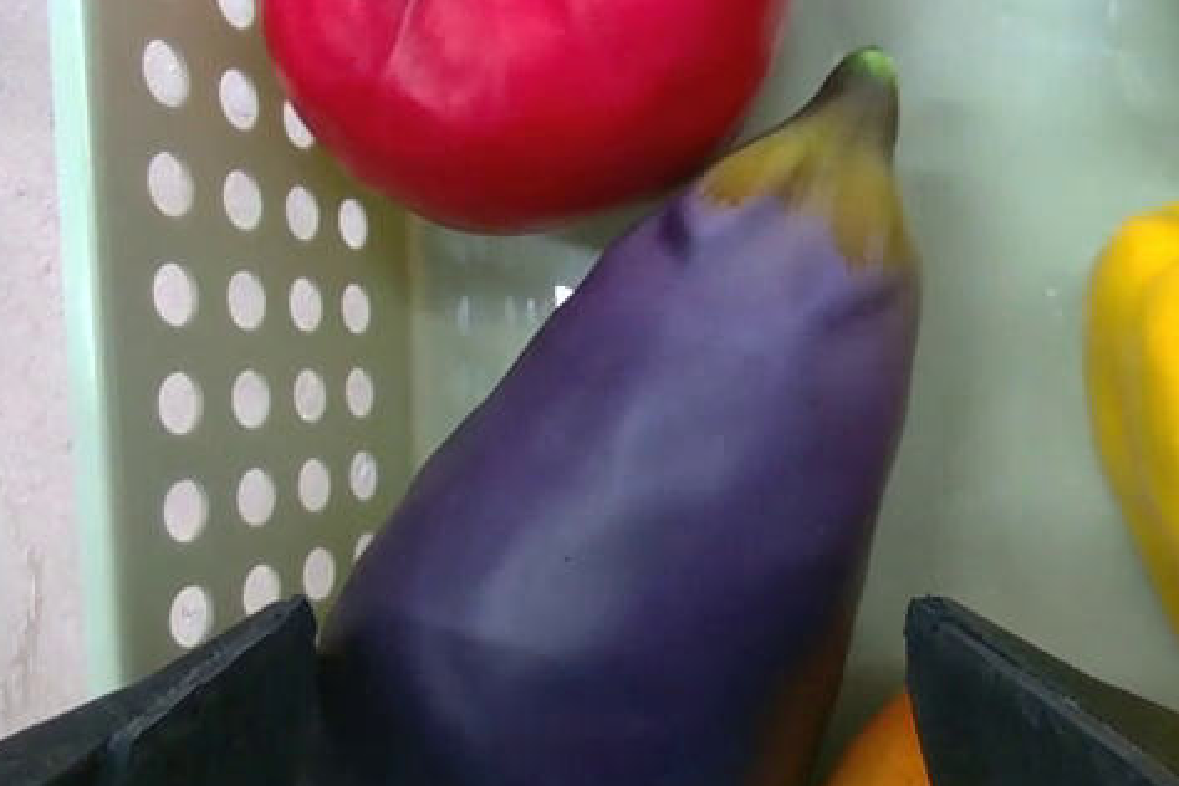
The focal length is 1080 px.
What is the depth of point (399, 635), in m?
0.139
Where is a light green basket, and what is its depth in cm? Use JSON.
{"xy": [299, 329], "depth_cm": 17.4}
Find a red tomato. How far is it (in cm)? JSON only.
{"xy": [528, 63], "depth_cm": 13.5}
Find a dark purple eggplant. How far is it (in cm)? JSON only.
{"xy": [593, 620], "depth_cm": 13.4}
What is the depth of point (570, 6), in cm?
13.3
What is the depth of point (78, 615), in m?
0.239
